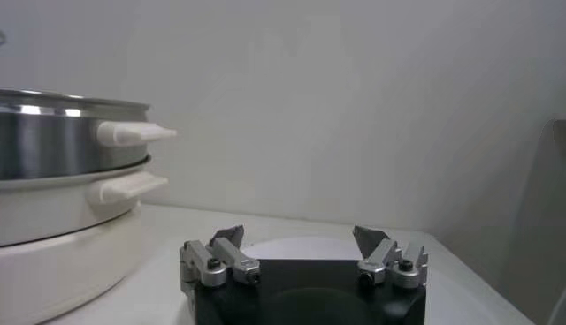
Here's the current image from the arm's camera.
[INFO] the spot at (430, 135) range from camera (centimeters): 60.4
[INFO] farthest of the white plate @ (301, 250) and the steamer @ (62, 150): white plate
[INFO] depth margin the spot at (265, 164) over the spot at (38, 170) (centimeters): 38.5
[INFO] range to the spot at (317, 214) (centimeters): 63.8
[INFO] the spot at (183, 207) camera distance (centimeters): 64.7
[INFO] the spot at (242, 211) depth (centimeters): 64.3
